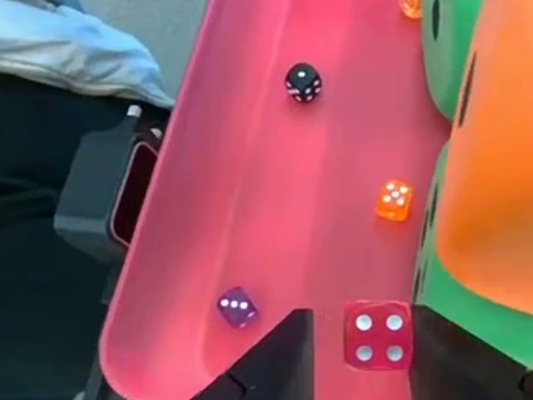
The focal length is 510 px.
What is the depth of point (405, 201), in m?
0.22
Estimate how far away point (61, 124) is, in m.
0.49
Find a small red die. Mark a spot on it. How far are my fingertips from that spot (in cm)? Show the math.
Where the fingertips would meet: pixel (370, 337), depth ≈ 10.9 cm
Small red die: pixel (374, 335), depth ≈ 10.5 cm
Forward = object depth − fingertip depth = 10.5 − 10.9 = -0.4 cm
Right of the fingertips ≈ 0.1 cm
Down from the fingertips ≈ -0.1 cm
Straight-line distance = √(forward² + right² + down²) = √((-0.4)² + 0.1² + (-0.1)²) = 0.4 cm
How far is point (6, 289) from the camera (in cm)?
41.9
